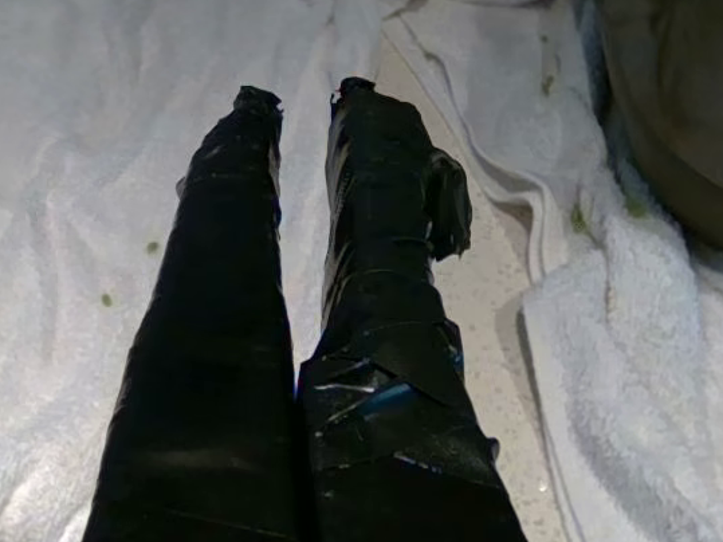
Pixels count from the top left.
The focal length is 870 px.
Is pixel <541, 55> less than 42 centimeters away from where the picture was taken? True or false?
False.
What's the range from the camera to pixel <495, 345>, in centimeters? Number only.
41.7
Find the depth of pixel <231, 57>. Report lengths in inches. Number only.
21.1
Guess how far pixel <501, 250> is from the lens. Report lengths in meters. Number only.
0.460
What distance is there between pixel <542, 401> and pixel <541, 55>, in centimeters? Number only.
25.7
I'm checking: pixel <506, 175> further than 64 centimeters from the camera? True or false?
False.
